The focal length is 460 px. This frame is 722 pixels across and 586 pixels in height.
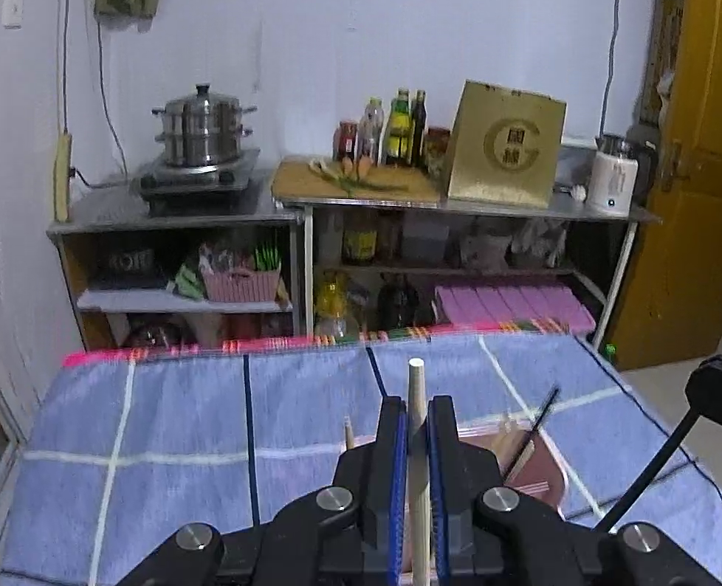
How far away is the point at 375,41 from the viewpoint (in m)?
1.35

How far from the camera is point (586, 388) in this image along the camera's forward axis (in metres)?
0.55

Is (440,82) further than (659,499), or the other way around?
(440,82)

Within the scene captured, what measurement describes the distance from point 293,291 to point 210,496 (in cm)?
89.1

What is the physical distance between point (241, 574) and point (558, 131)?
4.118 feet

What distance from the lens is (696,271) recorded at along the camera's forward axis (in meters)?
1.45

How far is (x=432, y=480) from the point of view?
0.09m

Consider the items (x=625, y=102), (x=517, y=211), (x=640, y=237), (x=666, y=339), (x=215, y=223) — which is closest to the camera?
(x=215, y=223)

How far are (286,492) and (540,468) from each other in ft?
0.80

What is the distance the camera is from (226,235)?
122.6 centimetres

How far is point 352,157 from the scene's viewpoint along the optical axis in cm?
147.9

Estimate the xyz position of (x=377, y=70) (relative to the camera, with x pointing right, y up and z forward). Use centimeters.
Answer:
(3.9, 74.6, 139.6)

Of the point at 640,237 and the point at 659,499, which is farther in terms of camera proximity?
the point at 640,237

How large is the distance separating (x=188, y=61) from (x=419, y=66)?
0.79 meters

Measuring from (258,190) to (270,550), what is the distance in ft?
4.14

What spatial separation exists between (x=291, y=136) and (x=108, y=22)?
0.81m

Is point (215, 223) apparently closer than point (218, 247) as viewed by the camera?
Yes

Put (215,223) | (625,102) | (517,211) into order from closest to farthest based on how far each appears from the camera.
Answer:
(215,223) < (517,211) < (625,102)

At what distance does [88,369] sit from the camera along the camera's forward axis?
0.53m

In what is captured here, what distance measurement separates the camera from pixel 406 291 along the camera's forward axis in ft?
5.47

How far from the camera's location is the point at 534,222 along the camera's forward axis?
1.50m

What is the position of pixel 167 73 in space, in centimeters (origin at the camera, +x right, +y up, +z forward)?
(-68.3, 73.9, 132.5)

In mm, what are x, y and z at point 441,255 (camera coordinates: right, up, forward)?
(285, 132, 1587)
